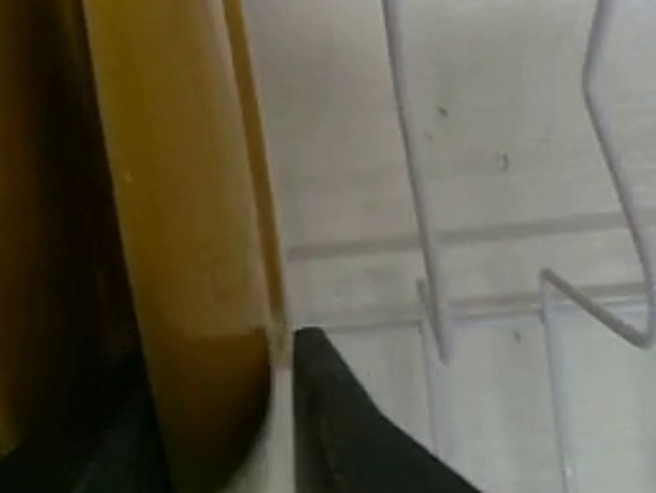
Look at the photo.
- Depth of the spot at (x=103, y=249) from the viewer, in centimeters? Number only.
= 12.6
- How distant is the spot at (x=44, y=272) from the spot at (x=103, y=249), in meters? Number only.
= 0.012
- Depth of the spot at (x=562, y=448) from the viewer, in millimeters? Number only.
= 258
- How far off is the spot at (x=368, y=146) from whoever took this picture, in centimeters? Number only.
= 24.9
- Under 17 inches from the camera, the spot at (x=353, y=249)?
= Yes
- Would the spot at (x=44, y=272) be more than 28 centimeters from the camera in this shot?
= No
